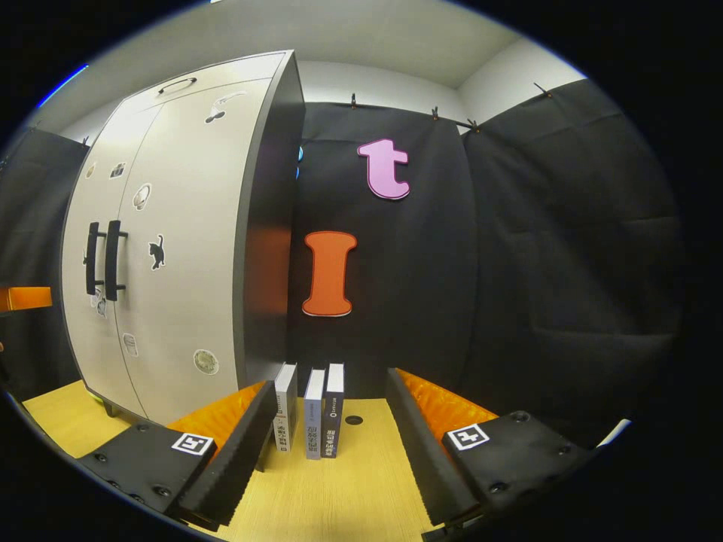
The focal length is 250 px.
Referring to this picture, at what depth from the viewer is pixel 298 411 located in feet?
2.098

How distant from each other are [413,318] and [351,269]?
29.3 centimetres

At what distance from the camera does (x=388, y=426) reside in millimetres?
632

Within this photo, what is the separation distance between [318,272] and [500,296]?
0.651 meters

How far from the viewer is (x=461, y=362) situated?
0.836m

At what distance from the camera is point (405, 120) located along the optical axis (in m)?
0.831

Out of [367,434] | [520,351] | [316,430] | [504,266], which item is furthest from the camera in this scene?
[504,266]

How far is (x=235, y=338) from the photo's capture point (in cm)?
29.5

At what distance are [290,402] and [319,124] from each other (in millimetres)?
1064

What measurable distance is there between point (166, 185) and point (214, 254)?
0.173 meters

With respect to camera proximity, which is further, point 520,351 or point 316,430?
point 520,351

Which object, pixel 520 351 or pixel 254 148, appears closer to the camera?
pixel 254 148

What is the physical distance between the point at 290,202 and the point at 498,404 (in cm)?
102.9

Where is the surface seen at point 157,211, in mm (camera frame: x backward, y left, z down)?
(-270, 320, -115)

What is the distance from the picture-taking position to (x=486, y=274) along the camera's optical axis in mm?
818

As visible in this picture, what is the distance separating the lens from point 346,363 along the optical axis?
2.631 feet

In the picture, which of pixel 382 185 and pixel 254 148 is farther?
pixel 382 185

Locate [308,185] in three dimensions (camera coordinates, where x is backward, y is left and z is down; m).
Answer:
(-0.772, 0.175, -0.339)

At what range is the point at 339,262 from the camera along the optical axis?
789mm

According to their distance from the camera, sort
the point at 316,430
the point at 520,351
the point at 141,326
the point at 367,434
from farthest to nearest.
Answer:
the point at 520,351, the point at 367,434, the point at 316,430, the point at 141,326

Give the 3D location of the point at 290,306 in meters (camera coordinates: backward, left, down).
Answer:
(-0.770, 0.236, 0.134)

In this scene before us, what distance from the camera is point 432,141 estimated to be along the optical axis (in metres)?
0.844

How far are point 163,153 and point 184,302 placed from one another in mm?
313
